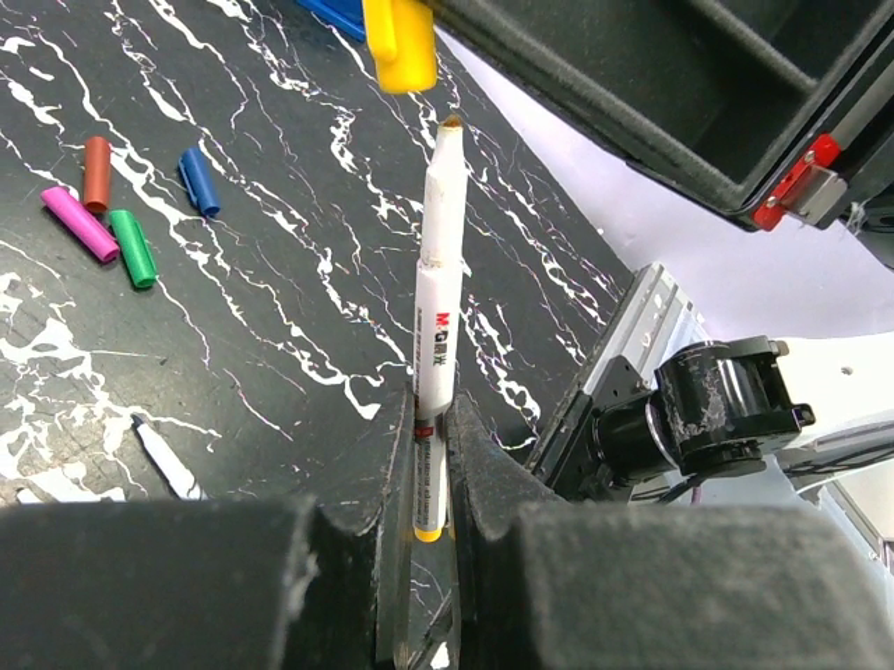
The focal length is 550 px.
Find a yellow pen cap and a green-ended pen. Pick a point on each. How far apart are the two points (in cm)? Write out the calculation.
Yellow pen cap: at (398, 24), depth ≈ 9.0 cm
Green-ended pen: at (126, 226), depth ≈ 28.4 cm
Difference across the image ≈ 15.6 cm
Depth difference = 28.4 - 9.0 = 19.4 cm
Distance = sqrt(difference across the image^2 + depth difference^2) = sqrt(15.6^2 + 19.4^2) = 24.9 cm
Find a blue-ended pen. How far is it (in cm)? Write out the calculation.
Position in the image: (193, 166)
Edge pixels: (188, 150), (210, 216)
Size in the image = sqrt((210 - 188)^2 + (216 - 150)^2) = 70 px
Real size ≈ 4.3 cm
Distance = focal length * real size / size in the image = 550 * 4.3 / 70 = 33.8 cm
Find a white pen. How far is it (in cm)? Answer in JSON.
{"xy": [439, 268], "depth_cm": 11.5}
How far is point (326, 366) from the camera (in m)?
0.335
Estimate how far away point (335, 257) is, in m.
0.374
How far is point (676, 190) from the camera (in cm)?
11.2
